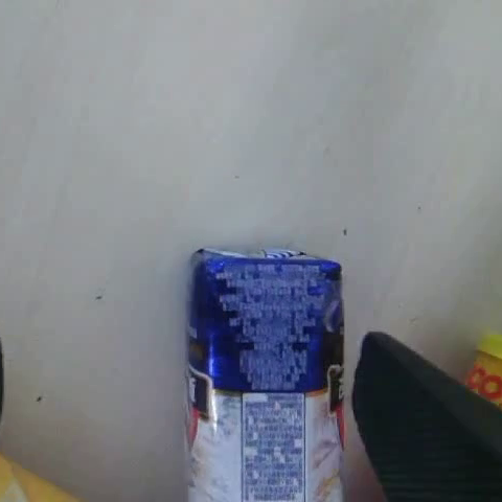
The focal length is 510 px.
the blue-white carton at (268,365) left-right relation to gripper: right
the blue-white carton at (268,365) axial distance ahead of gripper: 1.6 cm
